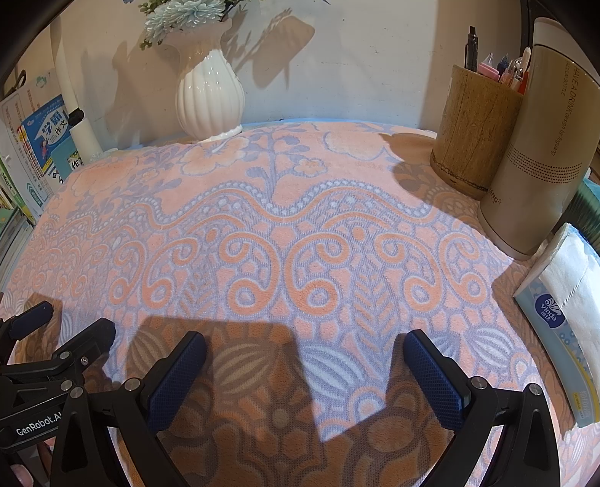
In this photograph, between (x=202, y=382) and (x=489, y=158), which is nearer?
(x=202, y=382)

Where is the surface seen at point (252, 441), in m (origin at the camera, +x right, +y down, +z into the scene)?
(-0.021, 0.084, 0.073)

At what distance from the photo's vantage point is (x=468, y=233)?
148 millimetres

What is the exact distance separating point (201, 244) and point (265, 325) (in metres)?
0.07

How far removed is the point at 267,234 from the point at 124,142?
1.519 feet

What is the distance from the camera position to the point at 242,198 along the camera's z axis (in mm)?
179

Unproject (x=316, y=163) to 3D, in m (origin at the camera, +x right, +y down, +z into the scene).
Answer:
(0.015, -0.075, 0.212)

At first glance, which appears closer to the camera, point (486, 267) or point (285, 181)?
point (486, 267)

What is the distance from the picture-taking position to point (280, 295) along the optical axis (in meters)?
0.12

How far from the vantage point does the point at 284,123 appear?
297mm

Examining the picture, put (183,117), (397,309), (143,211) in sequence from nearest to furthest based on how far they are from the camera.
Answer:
(397,309)
(143,211)
(183,117)

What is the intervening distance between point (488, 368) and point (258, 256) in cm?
15.2

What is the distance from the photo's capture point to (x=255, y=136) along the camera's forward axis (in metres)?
0.26

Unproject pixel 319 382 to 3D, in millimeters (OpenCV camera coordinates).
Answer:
(9, 62, 91)

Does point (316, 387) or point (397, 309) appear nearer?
point (316, 387)

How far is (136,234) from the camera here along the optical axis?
0.539ft

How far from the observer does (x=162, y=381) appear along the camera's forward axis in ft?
0.20

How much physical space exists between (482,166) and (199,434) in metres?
0.28

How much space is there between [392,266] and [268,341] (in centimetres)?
8.3

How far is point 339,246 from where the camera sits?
0.472 feet

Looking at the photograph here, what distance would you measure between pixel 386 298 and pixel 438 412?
6.8 centimetres

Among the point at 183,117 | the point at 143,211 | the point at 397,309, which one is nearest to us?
the point at 397,309

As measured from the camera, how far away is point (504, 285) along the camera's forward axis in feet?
0.38
